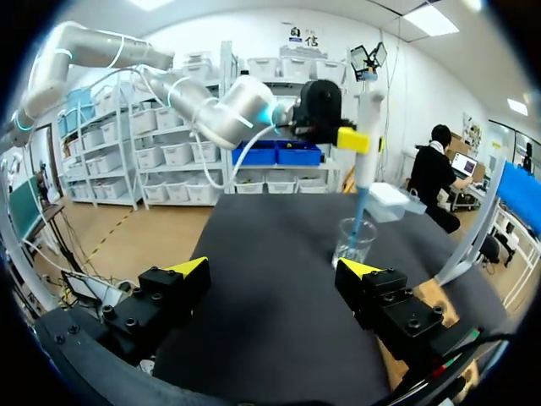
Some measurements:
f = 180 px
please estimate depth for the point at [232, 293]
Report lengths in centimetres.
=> 24.7
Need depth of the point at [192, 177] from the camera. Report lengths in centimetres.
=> 190.5
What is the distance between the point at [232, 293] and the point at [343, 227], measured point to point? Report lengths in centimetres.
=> 20.8
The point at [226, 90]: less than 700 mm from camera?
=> Nope.
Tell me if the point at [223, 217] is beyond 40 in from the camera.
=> Nope.
